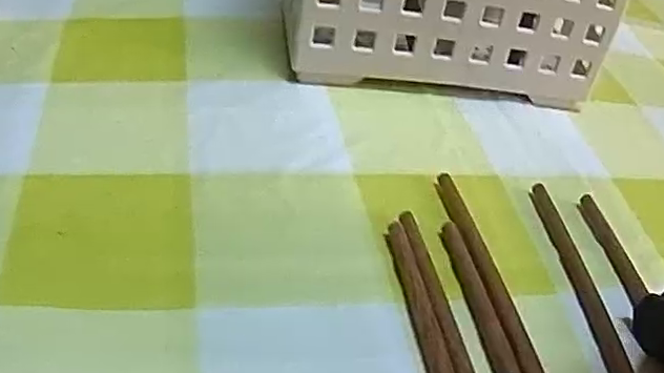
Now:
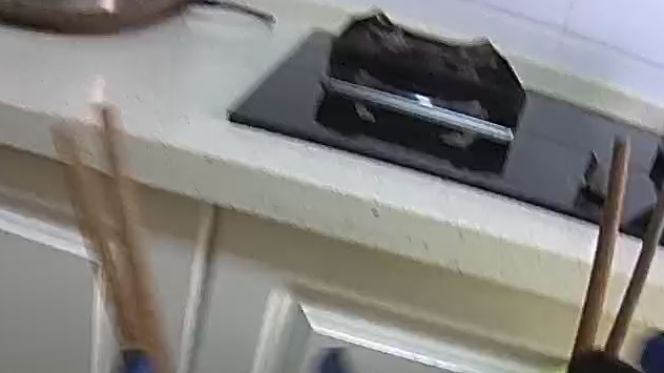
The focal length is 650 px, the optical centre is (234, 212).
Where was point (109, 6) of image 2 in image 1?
out of view
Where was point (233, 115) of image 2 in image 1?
out of view
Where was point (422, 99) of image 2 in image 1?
out of view
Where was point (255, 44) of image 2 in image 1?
out of view
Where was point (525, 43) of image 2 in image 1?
out of view
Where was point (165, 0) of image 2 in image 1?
out of view
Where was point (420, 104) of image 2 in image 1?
out of view
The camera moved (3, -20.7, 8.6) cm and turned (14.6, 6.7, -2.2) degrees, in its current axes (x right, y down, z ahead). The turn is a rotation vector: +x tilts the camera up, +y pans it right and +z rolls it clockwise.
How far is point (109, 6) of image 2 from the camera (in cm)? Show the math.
In image 1: out of view, so can't triangulate
Depth by eye ~ 72.0 cm
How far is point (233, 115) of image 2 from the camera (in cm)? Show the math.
In image 1: out of view, so can't triangulate
Depth by eye ~ 54.1 cm
